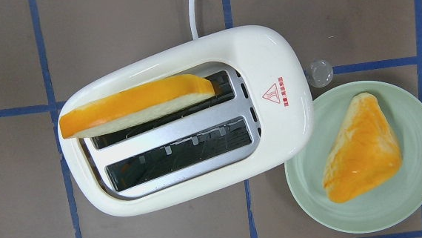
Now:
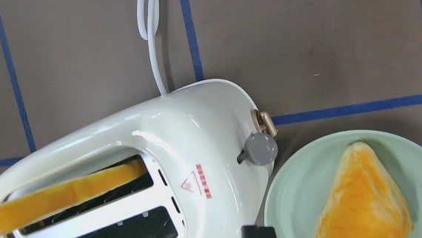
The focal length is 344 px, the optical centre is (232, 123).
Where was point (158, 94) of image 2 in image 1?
hidden
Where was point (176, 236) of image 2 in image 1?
[249, 142]
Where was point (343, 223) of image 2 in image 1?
[354, 156]
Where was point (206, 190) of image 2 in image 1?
[284, 99]
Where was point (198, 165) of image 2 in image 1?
[279, 78]
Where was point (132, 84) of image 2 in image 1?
[164, 37]
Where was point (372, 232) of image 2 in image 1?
[376, 162]
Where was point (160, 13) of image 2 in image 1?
out of view
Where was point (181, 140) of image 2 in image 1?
[266, 57]
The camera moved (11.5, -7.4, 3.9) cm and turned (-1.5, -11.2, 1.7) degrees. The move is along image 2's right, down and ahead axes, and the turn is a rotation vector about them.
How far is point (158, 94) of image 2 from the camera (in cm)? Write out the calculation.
Same point in image 1: hidden, so can't triangulate
Estimated depth: about 40.1 cm
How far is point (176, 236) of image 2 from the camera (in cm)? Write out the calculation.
Same point in image 1: (249, 142)
Lens distortion: small
With the camera's turn undone = (249, 142) rotated by (1.5, 11.2, -1.7) degrees = (318, 132)
Disparity in x = 318 - 176 = 142 px
Pixels from centre = 318 - 232 = 86 px
Depth = (focal length * move right - pixels from centre * move ahead) / disparity = (344 * 11.5 - 86 * 3.9) / 142 = (3956 - 335.4) / 142 = 3620.6 / 142 = 25.5 cm
